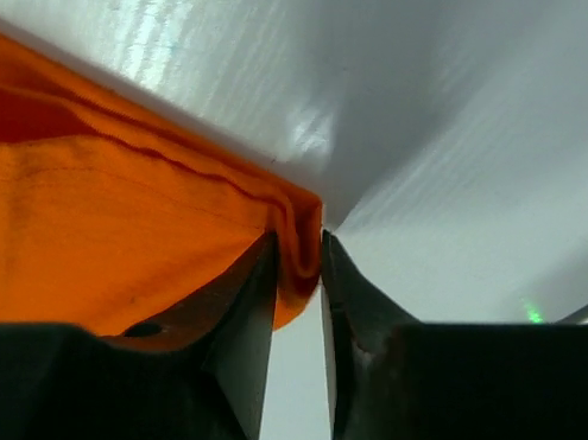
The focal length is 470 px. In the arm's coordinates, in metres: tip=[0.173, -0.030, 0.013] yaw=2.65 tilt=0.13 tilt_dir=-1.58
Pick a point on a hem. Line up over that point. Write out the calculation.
Hem: at (303, 243)
Where the gripper would land: (298, 245)
Offset right in the picture ≈ 0.002 m
Offset up in the picture ≈ 0.000 m
Picture right, in the arm's axes = (cos(yaw), sin(yaw)) = (cos(2.65), sin(2.65)) = (-0.882, 0.472)
Picture up, in the arm's axes = (-sin(yaw), cos(yaw)) = (-0.472, -0.882)
Move = offset right * picture right + offset up * picture up = 0.002 * (-0.882, 0.472) + 0.000 * (-0.472, -0.882) = (-0.002, 0.001) m
Target = tip + move = (0.173, -0.030) + (-0.002, 0.001) = (0.171, -0.029) m
Distance to move = sqrt((-0.002)^2 + 0.001^2) = 0.002 m
Lined up already (within 0.02 m)? 0.002 < 0.02, so yes
